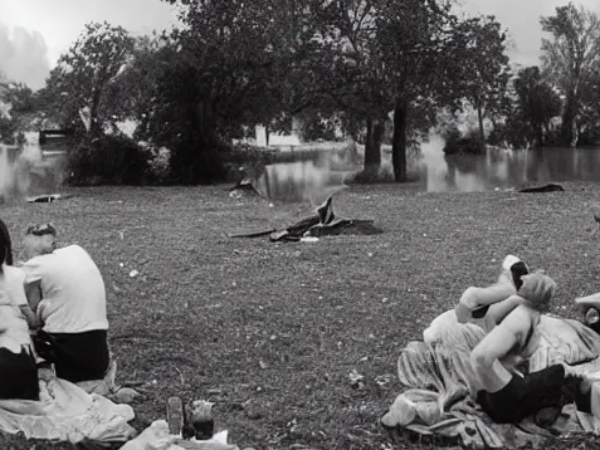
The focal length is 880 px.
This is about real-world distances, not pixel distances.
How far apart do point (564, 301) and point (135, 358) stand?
17.9 ft

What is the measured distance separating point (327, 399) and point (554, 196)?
1923 cm

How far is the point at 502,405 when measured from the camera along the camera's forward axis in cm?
639

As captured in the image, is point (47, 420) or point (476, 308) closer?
point (47, 420)

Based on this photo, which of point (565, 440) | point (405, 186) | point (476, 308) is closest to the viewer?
point (565, 440)

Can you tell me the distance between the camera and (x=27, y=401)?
6.62 metres

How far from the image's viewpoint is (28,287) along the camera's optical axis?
7338 millimetres

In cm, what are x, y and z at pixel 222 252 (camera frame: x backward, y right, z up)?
(-1465, -129, -45)

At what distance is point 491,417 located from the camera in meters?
6.46

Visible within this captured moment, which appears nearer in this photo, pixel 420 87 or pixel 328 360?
pixel 328 360

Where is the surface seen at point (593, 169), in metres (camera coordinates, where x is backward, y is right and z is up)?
(-47.85, 15.88, 3.04)

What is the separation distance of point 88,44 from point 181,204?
14922 mm

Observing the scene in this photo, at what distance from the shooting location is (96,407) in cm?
675

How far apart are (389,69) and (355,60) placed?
1.65 m

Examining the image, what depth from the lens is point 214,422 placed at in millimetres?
6656

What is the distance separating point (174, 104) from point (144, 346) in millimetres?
26041

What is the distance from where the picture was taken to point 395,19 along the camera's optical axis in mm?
30914

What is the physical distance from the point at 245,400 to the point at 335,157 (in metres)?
54.2

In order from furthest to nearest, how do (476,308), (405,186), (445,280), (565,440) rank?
(405,186)
(445,280)
(476,308)
(565,440)

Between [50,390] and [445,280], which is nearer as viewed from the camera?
[50,390]

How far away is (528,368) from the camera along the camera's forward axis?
23.1 feet

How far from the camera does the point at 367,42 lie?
32.4 metres

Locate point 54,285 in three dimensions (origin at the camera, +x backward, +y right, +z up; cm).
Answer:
(-724, -201, -50)
